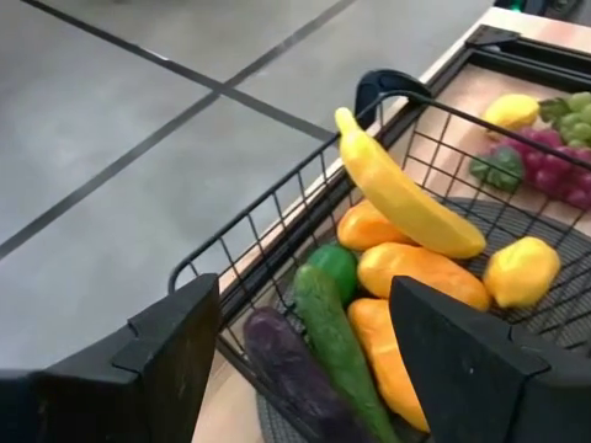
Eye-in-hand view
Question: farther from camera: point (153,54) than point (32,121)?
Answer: yep

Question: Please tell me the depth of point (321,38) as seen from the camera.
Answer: roughly 2.29 meters

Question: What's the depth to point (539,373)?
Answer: roughly 0.06 meters

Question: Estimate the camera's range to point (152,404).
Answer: roughly 0.06 meters

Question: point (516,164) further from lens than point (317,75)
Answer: nope

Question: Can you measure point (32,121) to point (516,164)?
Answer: roughly 2.31 meters

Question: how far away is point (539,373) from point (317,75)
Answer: roughly 2.16 meters

